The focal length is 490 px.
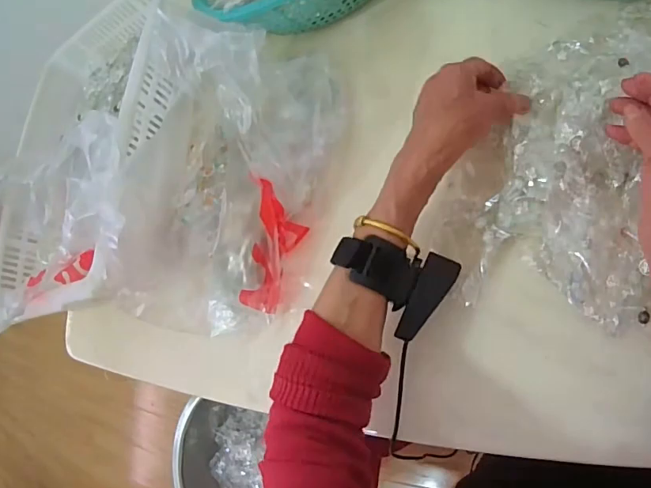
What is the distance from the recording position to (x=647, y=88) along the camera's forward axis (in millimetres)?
271

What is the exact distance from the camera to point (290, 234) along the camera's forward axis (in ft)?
1.577

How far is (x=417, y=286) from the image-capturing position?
352 mm

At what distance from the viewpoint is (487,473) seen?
20.92 inches

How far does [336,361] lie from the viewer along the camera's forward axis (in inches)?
12.38

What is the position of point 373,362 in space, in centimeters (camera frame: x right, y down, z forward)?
(3.3, 8.3, 33.3)

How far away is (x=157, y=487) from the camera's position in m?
1.646

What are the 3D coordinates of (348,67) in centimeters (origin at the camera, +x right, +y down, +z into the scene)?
(2.1, -20.0, 52.6)

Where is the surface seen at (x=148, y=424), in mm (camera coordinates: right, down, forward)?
(-728, 682, 1743)

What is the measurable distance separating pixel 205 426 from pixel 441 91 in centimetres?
72.7

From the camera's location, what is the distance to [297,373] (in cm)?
31.7

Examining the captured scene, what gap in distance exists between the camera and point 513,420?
1.088 feet

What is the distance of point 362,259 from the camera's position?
332 mm
